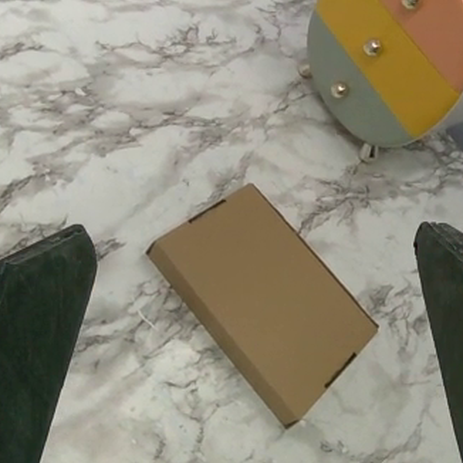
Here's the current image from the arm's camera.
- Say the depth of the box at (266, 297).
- The box at (266, 297) lies at roughly 52.0 cm from the camera.
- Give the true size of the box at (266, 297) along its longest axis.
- The overall length of the box at (266, 297) works out to 19.8 cm.
